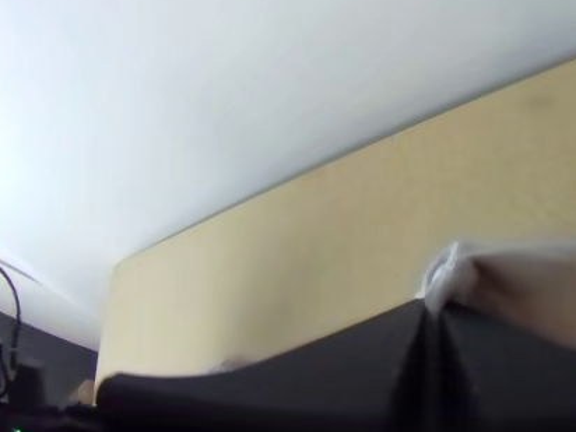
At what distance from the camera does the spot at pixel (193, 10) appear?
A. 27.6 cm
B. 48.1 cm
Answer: B
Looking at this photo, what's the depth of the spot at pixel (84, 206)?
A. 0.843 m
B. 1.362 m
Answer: A
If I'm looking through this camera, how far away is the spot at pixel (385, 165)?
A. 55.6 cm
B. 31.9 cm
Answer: A
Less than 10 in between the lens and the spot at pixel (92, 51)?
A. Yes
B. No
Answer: B
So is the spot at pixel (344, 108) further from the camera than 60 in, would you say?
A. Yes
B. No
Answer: B
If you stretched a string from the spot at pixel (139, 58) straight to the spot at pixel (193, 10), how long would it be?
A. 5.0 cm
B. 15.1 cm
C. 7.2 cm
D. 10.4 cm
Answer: D
